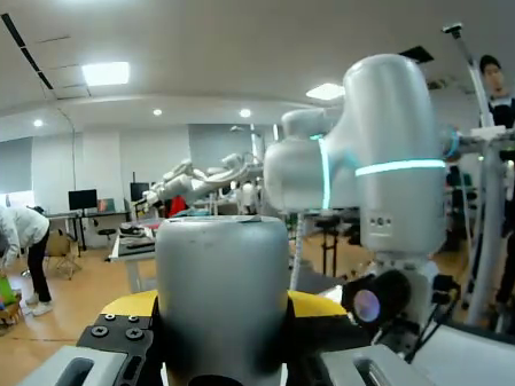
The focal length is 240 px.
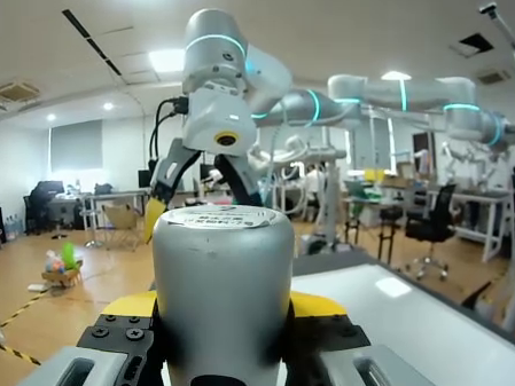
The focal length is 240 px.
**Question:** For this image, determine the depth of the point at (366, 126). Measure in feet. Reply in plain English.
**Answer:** 15.4 ft.

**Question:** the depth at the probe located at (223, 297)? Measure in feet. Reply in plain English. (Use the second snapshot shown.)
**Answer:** Roughly 0.2 ft.

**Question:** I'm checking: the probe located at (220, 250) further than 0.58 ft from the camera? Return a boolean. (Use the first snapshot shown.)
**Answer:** False

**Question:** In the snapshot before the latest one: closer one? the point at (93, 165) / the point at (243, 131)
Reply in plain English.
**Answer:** The closer one is the point at (93, 165).

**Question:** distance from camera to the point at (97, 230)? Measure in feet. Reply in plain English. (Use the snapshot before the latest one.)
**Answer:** That's 12.1 ft.

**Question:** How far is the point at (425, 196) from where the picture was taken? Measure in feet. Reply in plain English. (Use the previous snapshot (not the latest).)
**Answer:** Somewhere near 0.6 ft.

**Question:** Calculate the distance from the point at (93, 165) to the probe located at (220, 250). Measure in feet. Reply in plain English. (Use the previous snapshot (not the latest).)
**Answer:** Approximately 16.4 ft.

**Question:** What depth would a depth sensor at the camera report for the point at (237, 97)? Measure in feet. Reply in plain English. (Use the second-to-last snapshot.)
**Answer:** Looks like 13.4 ft.

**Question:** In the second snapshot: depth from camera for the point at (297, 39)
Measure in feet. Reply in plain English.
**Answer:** About 8.2 ft from the camera.

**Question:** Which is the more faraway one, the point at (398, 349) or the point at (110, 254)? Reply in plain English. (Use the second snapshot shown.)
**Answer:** The point at (110, 254), by depth.

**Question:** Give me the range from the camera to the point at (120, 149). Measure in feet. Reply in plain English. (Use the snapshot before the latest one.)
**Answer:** Depth: 13.8 ft.

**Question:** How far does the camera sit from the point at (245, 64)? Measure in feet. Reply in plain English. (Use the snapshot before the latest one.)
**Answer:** That's 9.5 ft.

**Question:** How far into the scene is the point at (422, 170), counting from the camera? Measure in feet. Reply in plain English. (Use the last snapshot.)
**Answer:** Maybe 14.3 ft.

